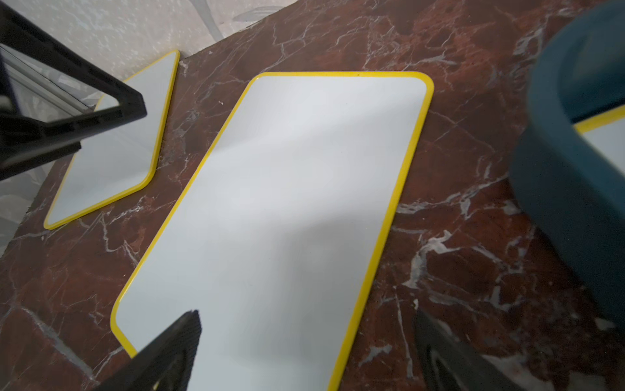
side offset the whiteboard at pixel (263,253): left by 0.035 m
axial distance tip to the whiteboard at pixel (263,253): 0.079 m
